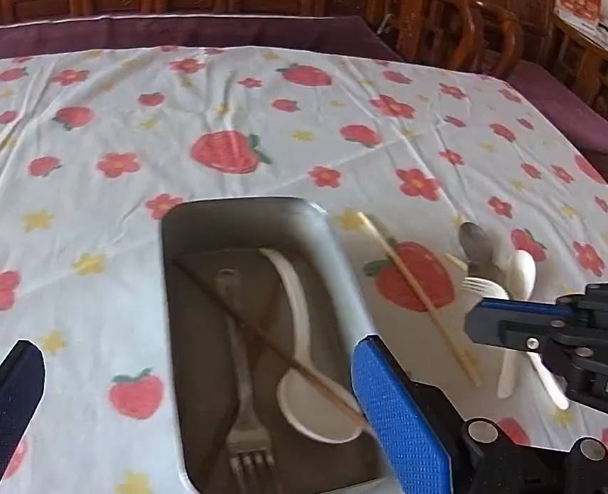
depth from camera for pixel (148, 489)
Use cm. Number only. 21.0
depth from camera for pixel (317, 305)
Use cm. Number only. 32.9
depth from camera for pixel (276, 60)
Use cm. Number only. 64.7
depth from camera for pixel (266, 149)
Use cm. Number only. 46.2
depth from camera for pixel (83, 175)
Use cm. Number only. 37.9
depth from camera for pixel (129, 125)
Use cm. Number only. 44.9
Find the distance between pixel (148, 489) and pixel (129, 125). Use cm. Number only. 38.4
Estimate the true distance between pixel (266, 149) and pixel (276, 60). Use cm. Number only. 26.3
